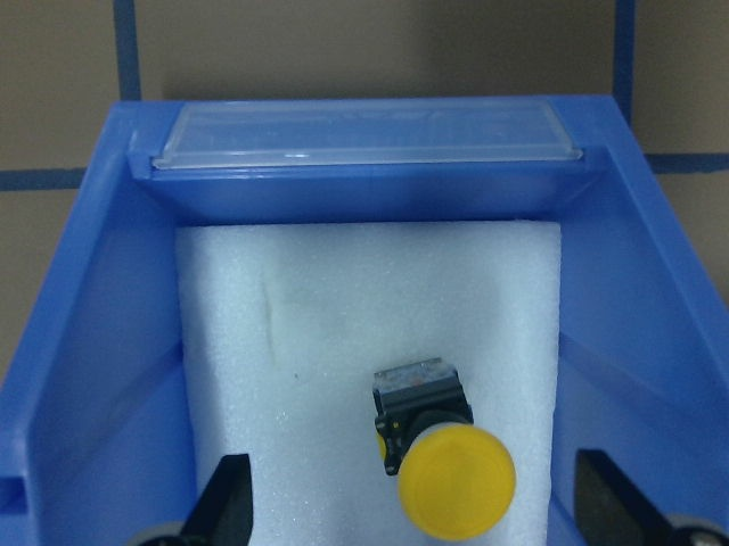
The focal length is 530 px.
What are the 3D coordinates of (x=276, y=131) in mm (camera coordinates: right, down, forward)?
(-35, -55, 201)

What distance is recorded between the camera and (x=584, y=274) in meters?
0.217

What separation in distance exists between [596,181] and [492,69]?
0.285 feet

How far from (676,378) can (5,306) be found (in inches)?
11.49

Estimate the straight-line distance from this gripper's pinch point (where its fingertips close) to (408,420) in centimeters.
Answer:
4.2

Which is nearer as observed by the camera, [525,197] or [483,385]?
[525,197]

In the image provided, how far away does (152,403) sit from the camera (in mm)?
210

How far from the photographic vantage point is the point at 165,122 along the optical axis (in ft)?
0.657

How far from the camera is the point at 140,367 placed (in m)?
0.199

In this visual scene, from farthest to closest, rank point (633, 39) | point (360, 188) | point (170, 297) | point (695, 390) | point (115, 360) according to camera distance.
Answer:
point (633, 39), point (170, 297), point (360, 188), point (115, 360), point (695, 390)

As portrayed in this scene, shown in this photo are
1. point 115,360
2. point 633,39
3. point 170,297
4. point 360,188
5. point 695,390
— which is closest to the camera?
point 695,390

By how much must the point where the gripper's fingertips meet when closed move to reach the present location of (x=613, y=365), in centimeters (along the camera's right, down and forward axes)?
(7.9, -2.4, 3.7)

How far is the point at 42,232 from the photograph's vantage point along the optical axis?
0.841ft

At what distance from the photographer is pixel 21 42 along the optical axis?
0.244 meters

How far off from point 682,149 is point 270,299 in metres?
0.218

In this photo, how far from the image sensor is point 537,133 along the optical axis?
202mm

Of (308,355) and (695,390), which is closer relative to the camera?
(695,390)

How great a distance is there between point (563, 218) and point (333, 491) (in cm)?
16.4

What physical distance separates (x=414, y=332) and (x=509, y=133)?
0.095m

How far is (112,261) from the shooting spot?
176 mm

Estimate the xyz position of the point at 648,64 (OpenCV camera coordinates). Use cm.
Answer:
(13.9, -10.4, 26.0)

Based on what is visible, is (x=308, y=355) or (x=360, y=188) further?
(x=308, y=355)

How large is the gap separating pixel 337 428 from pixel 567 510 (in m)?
0.112

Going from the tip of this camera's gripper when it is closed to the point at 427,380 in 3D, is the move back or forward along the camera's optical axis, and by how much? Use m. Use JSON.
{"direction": "forward", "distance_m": 0.057}

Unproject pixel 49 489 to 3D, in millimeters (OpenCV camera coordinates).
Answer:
(-84, 57, 139)

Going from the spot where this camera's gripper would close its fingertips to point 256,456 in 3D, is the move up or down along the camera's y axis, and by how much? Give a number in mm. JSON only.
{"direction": "down", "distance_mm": 27}

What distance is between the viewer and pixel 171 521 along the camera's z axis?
0.724 feet
